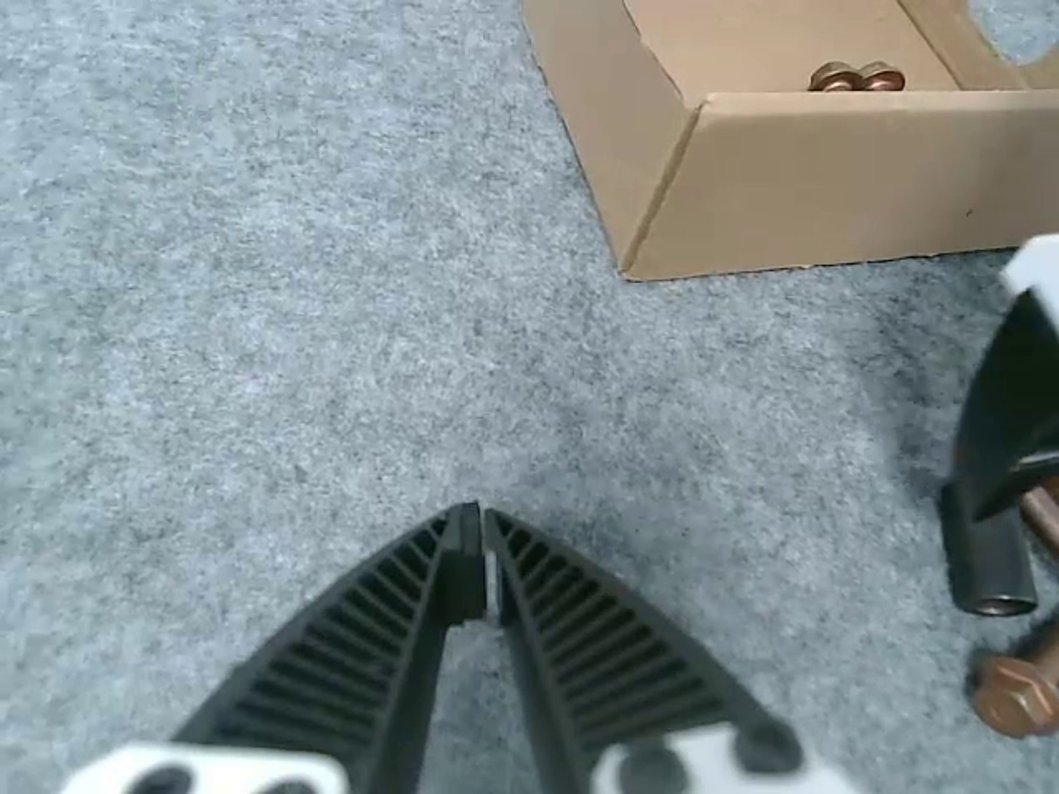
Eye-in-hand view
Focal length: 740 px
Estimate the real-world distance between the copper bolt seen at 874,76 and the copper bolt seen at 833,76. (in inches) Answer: 0.7 inches
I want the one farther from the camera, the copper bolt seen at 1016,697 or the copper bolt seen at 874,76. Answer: The copper bolt seen at 874,76
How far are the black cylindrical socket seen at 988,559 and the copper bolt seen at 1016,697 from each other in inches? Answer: 1.3 inches
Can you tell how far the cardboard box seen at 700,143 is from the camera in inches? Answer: 7.4 inches
